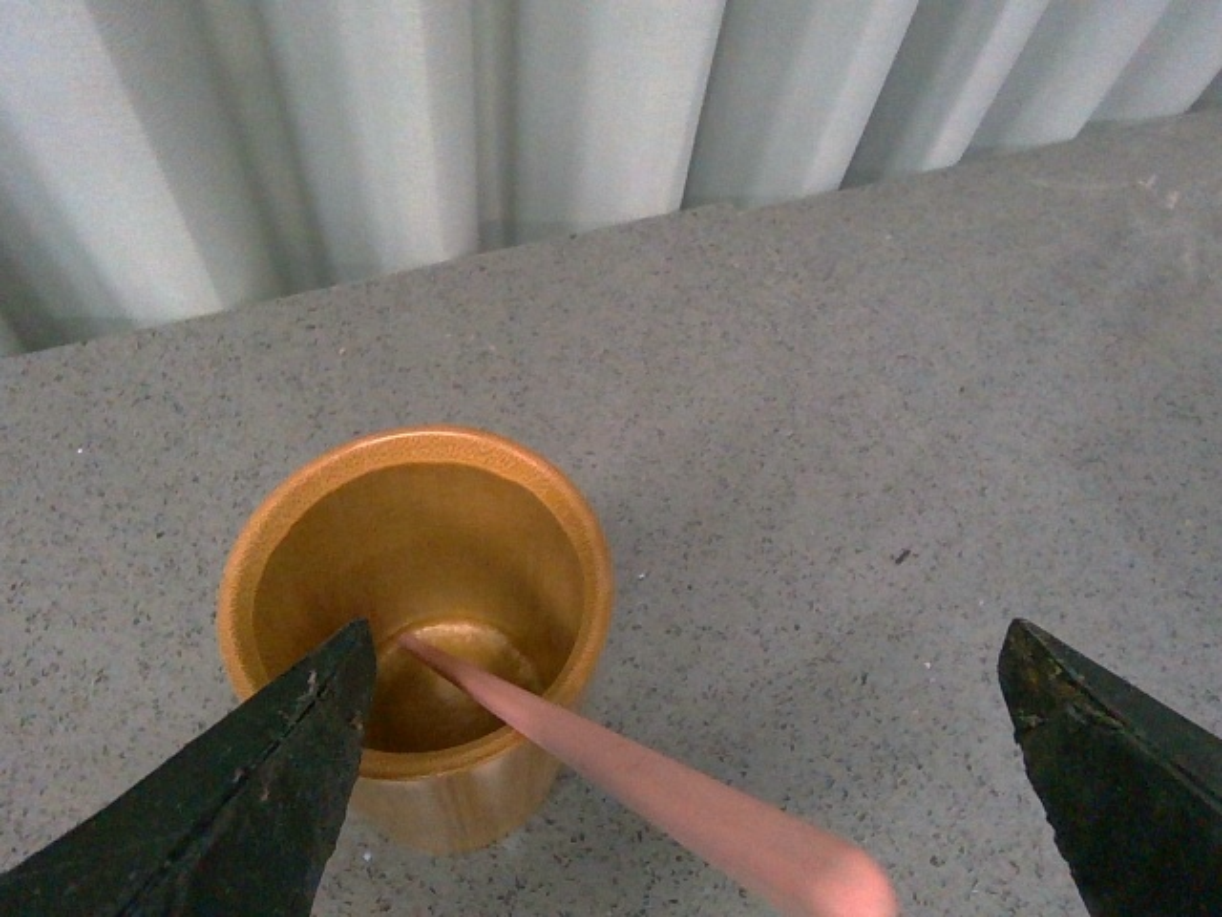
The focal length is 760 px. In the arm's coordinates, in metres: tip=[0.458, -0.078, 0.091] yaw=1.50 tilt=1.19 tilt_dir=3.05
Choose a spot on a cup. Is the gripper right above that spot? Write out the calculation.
Cup: pixel (440, 533)
Where the gripper would land: (594, 886)
Offset right in the image ≈ -0.051 m
Offset up in the image ≈ 0.073 m
Image right, in the arm's axes = (cos(yaw), sin(yaw)) = (cos(1.50), sin(1.50)) = (0.071, 0.997)
Image up, in the arm's axes = (-sin(yaw), cos(yaw)) = (-0.997, 0.071)
Move = offset right × image right + offset up × image up = -0.051 × (0.071, 0.997) + 0.073 × (-0.997, 0.071) = (-0.076, -0.046) m
Target = tip + move = (0.458, -0.078) + (-0.076, -0.046) = (0.382, -0.124) m
Distance to move = √((-0.076)² + (-0.046)²) = 0.089 m
Lined up (within 0.02 m)? 0.089 ≥ 0.02, so no
